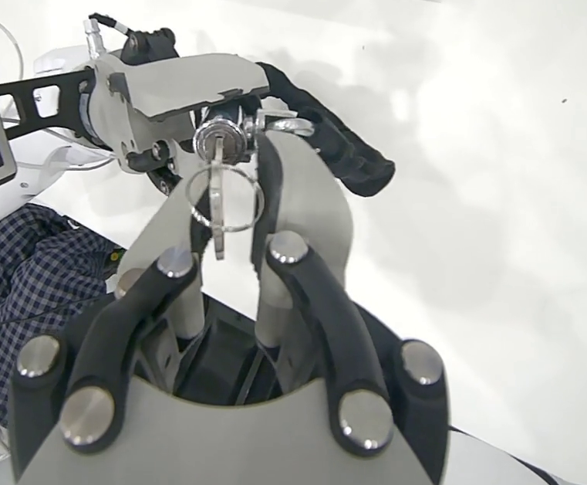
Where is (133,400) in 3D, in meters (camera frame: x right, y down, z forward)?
(-0.027, 0.027, 0.065)

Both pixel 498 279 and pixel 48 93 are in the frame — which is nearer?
pixel 48 93

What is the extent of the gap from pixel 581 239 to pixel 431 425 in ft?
1.21

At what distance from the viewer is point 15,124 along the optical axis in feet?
0.67

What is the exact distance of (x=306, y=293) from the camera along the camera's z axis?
81 millimetres

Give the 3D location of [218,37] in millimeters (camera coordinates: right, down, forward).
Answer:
(-82, -222, 366)

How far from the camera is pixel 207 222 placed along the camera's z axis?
102 mm

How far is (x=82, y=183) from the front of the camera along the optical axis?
482 mm

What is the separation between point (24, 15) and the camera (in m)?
0.41

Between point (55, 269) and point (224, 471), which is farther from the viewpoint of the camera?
point (55, 269)

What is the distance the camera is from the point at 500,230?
37.1 cm

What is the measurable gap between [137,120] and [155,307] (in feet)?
0.48

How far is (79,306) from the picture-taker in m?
0.76

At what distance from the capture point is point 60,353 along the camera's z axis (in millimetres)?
69

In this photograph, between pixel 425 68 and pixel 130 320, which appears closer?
pixel 130 320

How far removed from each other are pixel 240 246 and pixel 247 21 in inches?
10.20

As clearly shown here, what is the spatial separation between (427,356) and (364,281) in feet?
1.15
